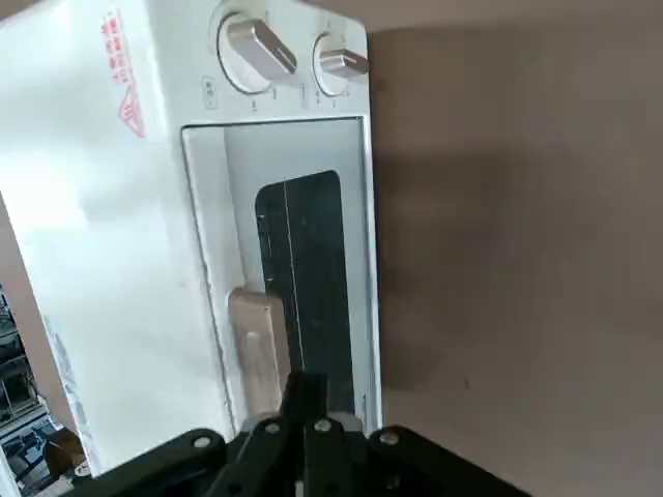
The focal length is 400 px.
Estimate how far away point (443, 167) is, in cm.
30.6
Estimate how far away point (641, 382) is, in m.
0.27
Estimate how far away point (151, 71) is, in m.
0.16
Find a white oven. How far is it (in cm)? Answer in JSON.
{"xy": [184, 140], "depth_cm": 17.0}
